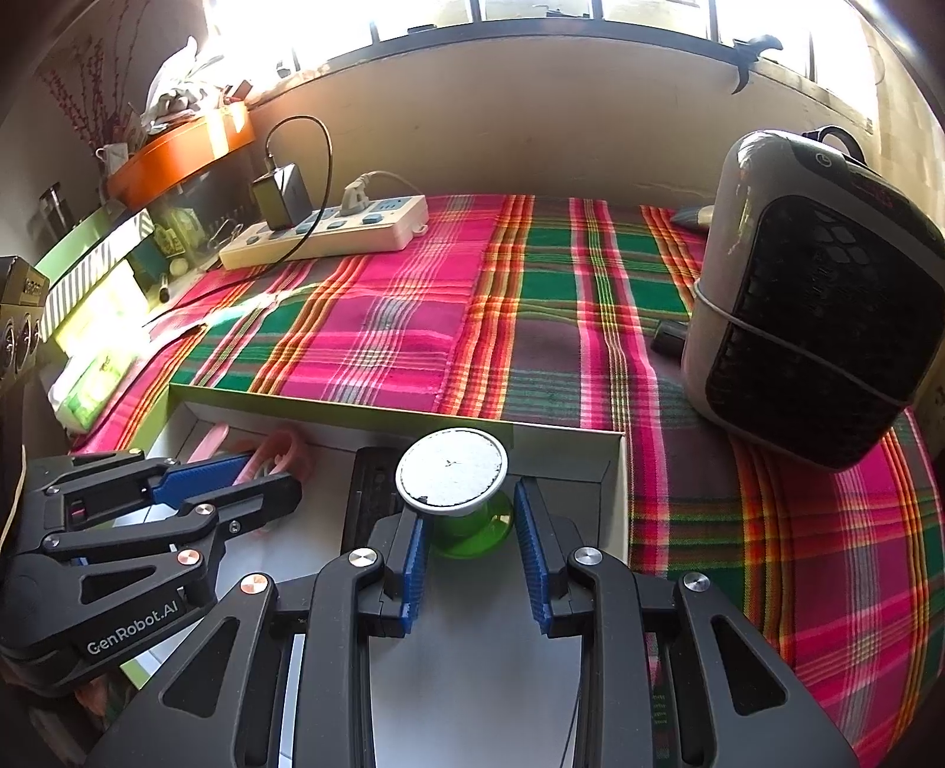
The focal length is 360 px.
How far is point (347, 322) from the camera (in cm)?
22.6
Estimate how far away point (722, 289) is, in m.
0.103
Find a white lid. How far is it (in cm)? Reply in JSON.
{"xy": [450, 470], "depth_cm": 10.4}
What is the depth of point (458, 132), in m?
0.363
